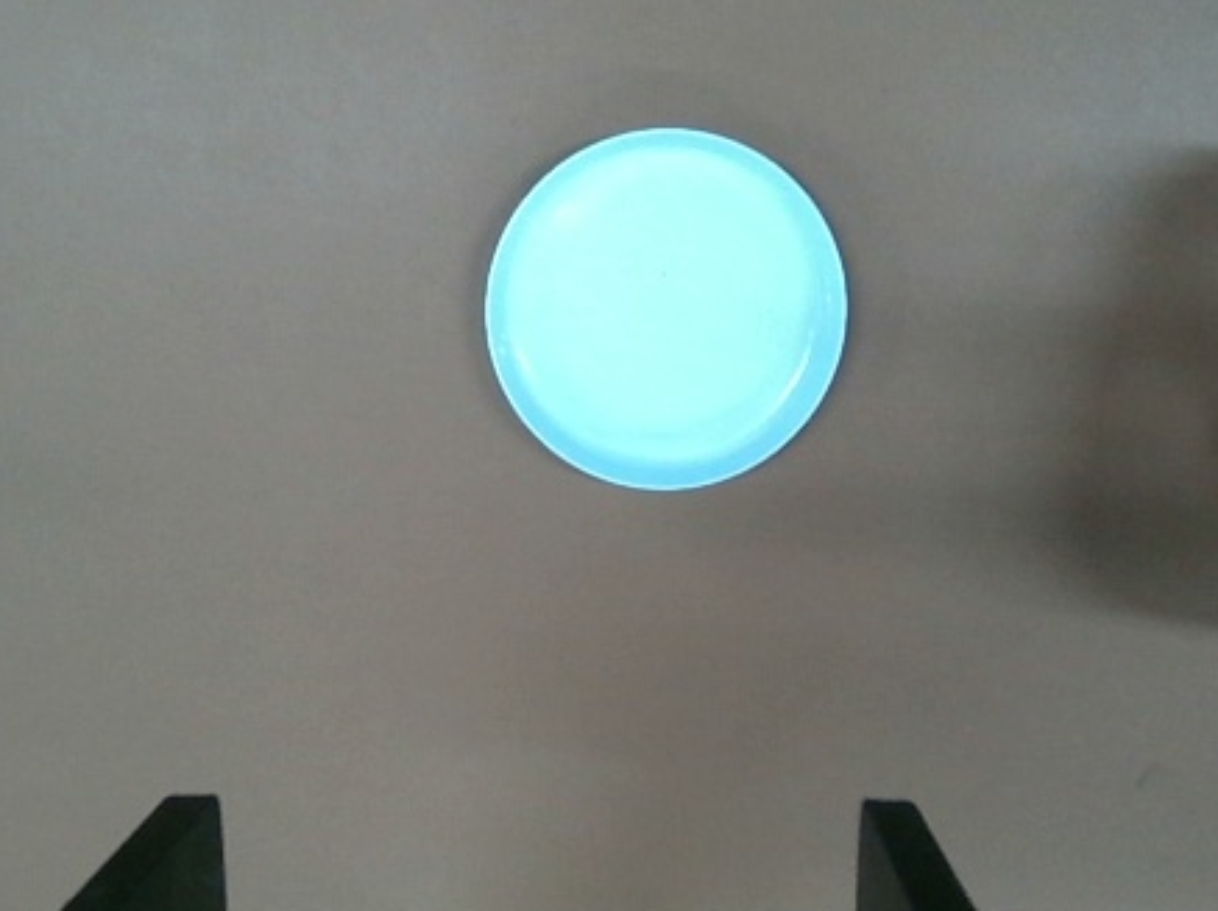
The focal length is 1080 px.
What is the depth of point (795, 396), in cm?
57.1
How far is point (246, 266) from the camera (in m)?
0.57
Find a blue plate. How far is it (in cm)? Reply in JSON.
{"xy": [667, 307], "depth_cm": 56.7}
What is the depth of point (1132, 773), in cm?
62.8
